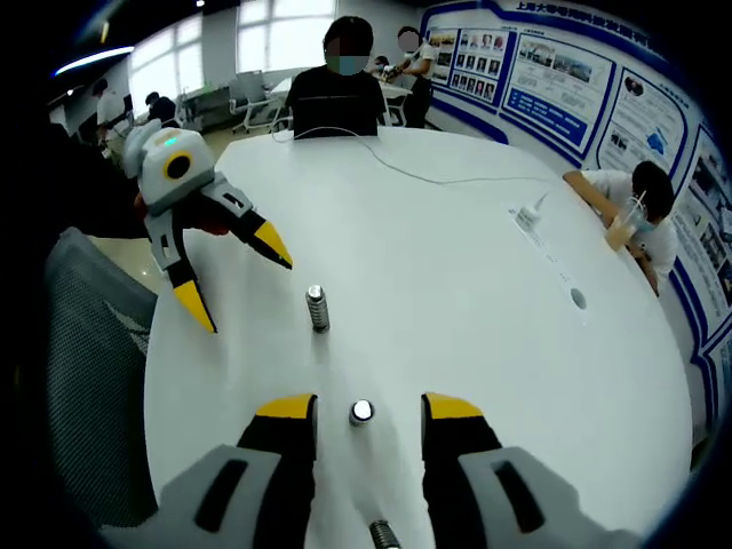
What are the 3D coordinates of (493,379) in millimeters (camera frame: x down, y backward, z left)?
(95, -203, -123)

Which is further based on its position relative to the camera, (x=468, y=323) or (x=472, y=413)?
(x=468, y=323)

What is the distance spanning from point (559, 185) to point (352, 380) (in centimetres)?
90.1

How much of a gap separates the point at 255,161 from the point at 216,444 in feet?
1.713

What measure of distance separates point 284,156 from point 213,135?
12.689ft

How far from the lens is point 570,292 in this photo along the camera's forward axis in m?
0.288

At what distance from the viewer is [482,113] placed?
2131mm

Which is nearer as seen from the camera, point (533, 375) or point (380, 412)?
point (380, 412)

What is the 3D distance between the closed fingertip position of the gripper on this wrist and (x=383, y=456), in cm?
8.4

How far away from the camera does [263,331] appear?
21.6 centimetres

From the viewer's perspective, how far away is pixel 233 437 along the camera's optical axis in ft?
0.491

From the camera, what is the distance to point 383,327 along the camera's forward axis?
23.1cm

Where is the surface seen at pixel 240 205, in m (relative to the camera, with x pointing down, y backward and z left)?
(-0.074, -0.199, 0.123)

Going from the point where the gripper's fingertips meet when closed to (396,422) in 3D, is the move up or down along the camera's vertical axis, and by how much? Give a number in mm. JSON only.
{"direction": "down", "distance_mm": 54}

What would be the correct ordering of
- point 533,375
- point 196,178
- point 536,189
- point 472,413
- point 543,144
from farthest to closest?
1. point 543,144
2. point 536,189
3. point 533,375
4. point 196,178
5. point 472,413

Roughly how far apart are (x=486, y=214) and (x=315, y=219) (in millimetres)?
291

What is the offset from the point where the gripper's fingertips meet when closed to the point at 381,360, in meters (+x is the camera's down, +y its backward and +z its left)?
(0.009, -0.085, -0.007)

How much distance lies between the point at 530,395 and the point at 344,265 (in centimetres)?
25.3

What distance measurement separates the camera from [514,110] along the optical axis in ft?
5.498

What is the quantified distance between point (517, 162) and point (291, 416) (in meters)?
0.894

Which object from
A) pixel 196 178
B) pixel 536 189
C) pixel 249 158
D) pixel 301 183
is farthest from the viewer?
pixel 536 189

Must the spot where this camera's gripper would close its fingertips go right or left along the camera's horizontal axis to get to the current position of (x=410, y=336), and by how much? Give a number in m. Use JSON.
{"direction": "right", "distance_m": 0.035}

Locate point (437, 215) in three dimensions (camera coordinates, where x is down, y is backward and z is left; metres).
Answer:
(-0.105, -0.356, -0.106)

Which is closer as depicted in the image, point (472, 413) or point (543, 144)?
point (472, 413)

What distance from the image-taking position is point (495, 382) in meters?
0.201

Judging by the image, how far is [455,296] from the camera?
0.859 ft

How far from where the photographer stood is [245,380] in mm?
184
